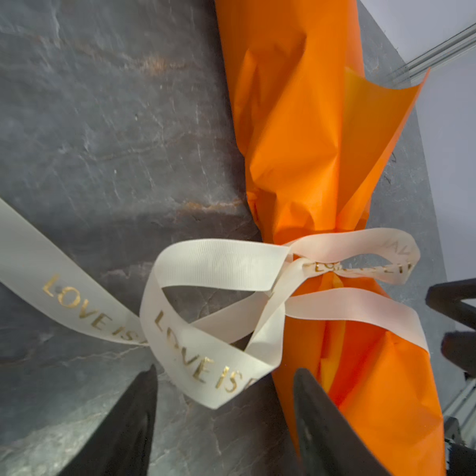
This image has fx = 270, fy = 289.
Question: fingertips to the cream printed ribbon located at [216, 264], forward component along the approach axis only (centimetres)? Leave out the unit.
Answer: 6

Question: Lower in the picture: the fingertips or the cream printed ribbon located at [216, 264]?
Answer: the fingertips

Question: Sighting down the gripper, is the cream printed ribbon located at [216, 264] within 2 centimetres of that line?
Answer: yes

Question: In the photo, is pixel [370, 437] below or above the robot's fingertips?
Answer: below

